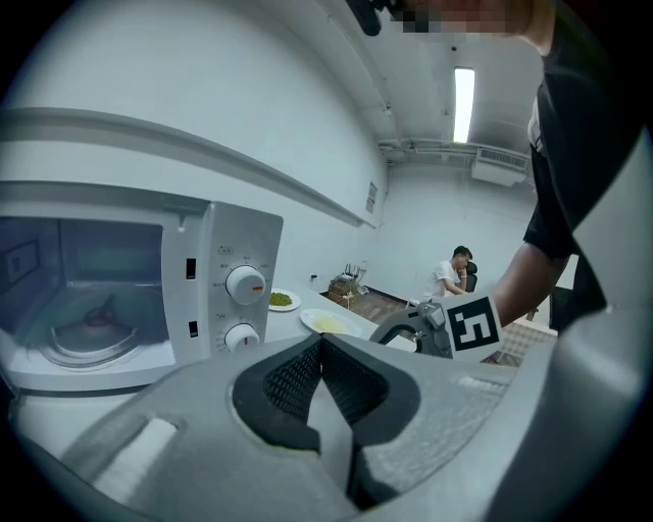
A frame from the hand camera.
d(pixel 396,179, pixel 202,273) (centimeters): 385
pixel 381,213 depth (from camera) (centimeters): 326
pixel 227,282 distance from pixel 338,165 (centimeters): 204
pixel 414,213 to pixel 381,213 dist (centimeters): 73
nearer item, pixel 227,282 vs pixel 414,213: pixel 227,282
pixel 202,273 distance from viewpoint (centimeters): 13
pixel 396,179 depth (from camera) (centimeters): 305
